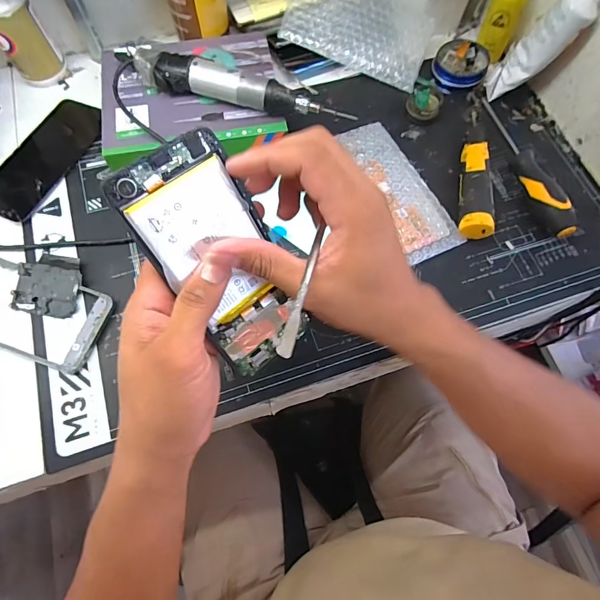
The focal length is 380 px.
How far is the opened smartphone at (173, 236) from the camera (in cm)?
24.4
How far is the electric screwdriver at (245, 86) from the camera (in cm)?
38.7
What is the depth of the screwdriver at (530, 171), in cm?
40.3
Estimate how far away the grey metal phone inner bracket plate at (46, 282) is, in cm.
35.7
